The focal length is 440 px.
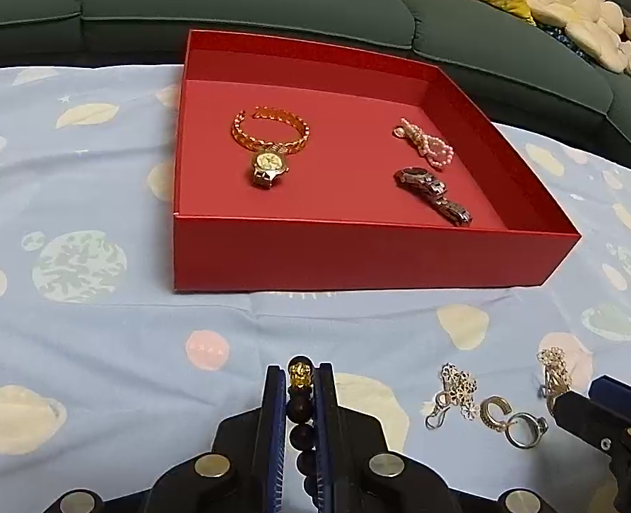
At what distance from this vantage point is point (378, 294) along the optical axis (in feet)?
0.763

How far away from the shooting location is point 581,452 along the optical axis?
18.9cm

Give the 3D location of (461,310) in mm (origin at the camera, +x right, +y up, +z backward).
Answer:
(83, -30, -239)

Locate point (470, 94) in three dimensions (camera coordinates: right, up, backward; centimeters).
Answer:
(37.2, 39.0, -95.7)

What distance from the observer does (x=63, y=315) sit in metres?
0.178

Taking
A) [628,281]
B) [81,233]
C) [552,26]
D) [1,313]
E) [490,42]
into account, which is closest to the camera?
[1,313]

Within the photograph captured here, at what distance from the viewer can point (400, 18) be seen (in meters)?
0.848

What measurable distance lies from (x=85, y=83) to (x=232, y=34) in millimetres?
133

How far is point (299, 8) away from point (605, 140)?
930 mm

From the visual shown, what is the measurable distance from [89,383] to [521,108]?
44.65 inches

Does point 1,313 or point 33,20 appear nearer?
point 1,313

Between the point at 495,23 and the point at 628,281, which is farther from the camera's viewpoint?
the point at 495,23

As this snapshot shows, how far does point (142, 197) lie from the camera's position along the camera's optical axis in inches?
9.56

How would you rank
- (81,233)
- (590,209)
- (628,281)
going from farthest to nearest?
(590,209)
(628,281)
(81,233)

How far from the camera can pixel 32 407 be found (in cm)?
14.3

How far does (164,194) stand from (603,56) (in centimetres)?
149.7

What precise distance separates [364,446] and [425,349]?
139 mm

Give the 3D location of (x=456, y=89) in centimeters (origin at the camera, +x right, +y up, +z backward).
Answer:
(12.8, 15.2, -36.4)

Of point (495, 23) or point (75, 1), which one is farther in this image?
point (495, 23)

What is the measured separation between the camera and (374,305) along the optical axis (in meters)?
0.227

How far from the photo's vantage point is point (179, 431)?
0.519 feet

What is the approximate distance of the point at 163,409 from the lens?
16.3cm

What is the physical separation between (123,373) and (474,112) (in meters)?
0.327
